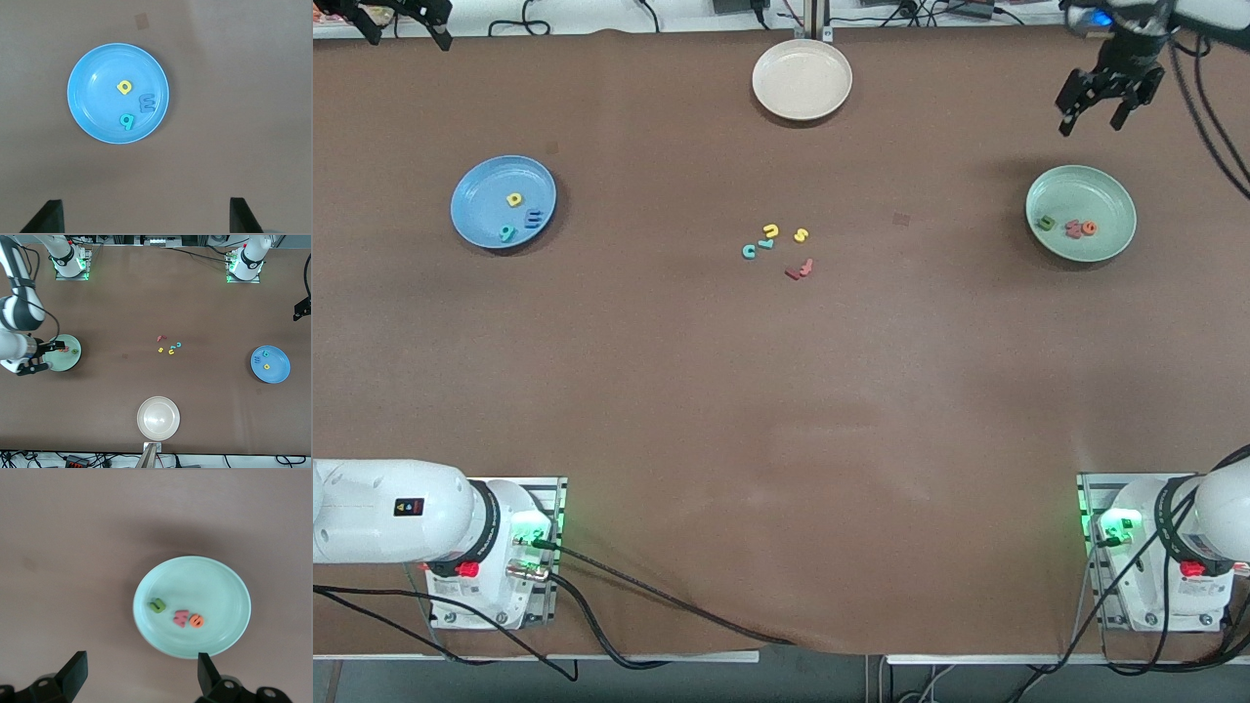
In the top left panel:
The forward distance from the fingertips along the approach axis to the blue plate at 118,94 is 41 cm.
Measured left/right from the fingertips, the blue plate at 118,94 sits 8 cm left.
